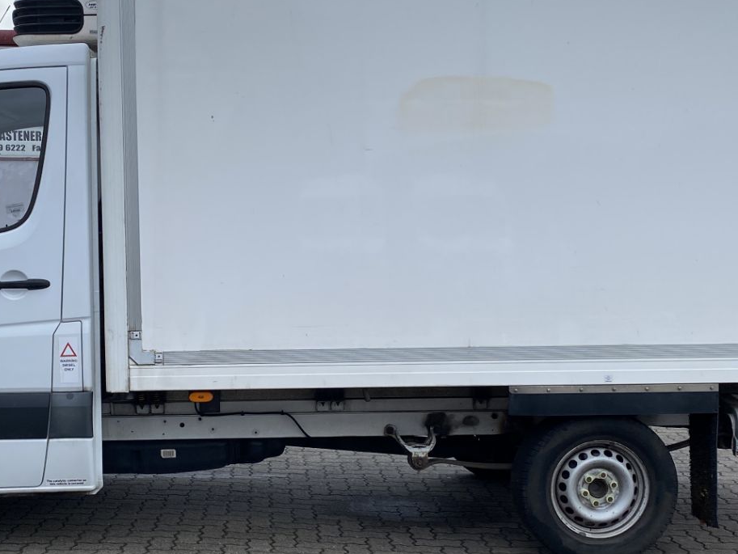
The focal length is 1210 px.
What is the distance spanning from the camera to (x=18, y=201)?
550cm

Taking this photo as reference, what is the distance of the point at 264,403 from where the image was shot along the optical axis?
5832 millimetres

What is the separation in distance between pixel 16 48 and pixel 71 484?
6.99ft

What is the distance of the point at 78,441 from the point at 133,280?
811 mm

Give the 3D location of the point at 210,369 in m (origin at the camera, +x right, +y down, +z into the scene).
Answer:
(-0.73, 0.42, 5.48)

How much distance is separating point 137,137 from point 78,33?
780 millimetres

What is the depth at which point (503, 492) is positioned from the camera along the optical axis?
749cm

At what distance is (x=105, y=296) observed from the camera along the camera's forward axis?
5.45m

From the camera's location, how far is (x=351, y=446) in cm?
619

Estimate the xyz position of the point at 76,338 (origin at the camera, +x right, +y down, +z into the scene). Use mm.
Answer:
(-1355, 284, 5478)

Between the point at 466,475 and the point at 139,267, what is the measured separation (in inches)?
134

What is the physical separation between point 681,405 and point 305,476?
302 centimetres

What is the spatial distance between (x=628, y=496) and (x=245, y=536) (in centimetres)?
200

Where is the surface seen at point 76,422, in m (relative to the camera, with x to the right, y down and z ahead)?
(-1.36, 0.68, 5.50)

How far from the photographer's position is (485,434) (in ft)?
19.8

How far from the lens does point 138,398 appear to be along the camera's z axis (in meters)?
5.79

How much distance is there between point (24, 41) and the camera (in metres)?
5.84

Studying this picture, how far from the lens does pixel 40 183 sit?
18.0ft
